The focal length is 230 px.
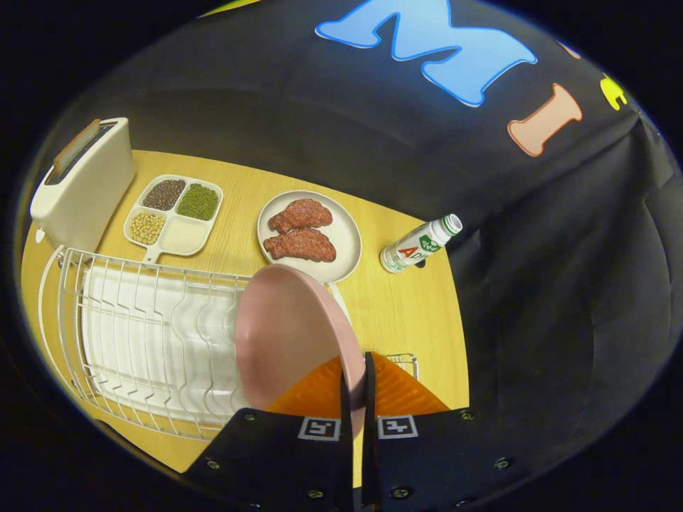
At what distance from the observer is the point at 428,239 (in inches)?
15.43

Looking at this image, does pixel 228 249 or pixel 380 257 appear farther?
pixel 380 257

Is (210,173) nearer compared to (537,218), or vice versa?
(210,173)

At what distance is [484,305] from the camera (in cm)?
75.4

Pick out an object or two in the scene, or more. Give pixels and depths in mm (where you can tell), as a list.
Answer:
- yellow wooden table (395, 312): 456 mm
- cream plastic toaster (83, 186)
- tilted white bottle (419, 244): 407 mm

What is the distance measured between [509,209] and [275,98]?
31.26 inches

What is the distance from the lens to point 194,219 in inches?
12.93

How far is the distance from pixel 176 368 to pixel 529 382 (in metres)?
1.006

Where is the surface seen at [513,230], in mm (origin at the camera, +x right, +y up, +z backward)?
(615, 116, -672)

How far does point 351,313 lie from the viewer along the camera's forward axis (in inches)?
15.95

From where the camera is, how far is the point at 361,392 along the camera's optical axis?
9.6 centimetres

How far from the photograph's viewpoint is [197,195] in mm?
352

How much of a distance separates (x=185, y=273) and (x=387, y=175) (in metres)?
0.480

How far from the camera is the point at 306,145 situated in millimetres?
433

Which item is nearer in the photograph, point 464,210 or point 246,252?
point 246,252

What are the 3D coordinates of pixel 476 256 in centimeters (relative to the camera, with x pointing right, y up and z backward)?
(52.9, 0.3, -81.1)

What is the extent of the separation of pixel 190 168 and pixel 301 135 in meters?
0.245

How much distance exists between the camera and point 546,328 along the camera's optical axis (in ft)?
1.700
